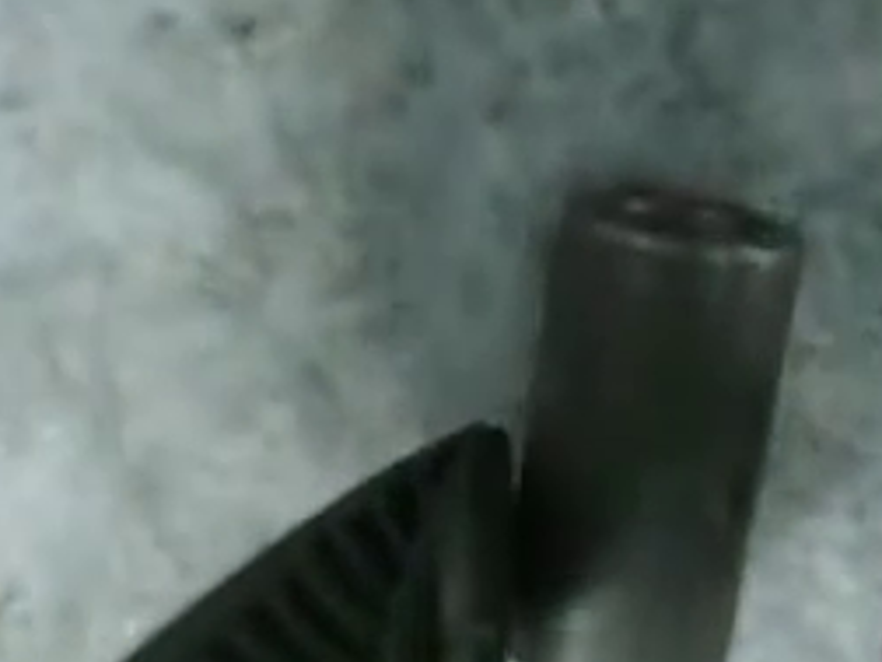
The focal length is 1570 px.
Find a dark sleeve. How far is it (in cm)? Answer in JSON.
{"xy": [666, 394], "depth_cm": 11.0}
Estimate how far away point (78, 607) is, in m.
0.123
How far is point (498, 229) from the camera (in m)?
0.119
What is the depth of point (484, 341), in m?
0.121
